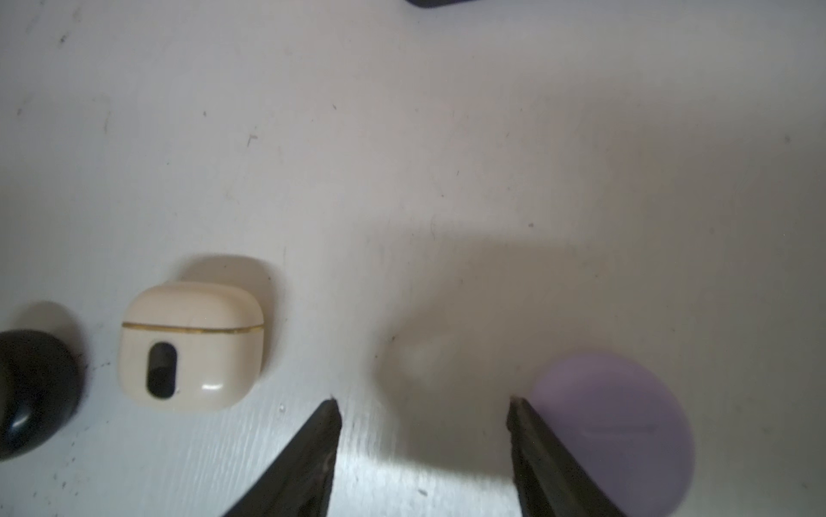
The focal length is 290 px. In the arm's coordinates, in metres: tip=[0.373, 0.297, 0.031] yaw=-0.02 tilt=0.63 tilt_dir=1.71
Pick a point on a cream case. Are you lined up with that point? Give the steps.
Cream case: pixel (192, 344)
Going straight down, the gripper lands at: (426, 395)
Offset right in the image ~ -0.081 m
Offset up in the image ~ 0.020 m
Image right, in the arm's axes = (cos(yaw), sin(yaw)) = (cos(-0.02), sin(-0.02)) = (1.000, -0.020)
Image up, in the arm's axes = (-sin(yaw), cos(yaw)) = (0.020, 1.000)
Move = offset right * image right + offset up * image up = -0.081 * (1.000, -0.020) + 0.020 * (0.020, 1.000) = (-0.081, 0.022) m
New position = tip + move = (0.373, 0.297) + (-0.081, 0.022) = (0.292, 0.319) m
Distance to move = sqrt((-0.081)**2 + 0.022**2) = 0.084 m
Lined up (within 0.02 m)? 0.084 >= 0.02, so no
